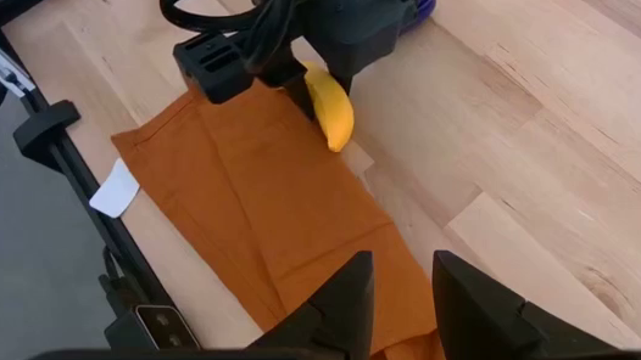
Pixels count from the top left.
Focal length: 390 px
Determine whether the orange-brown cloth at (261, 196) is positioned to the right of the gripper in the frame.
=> no
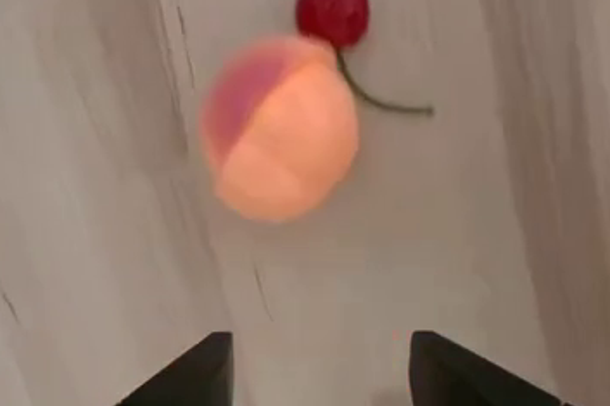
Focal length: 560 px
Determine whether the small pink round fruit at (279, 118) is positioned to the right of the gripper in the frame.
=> no
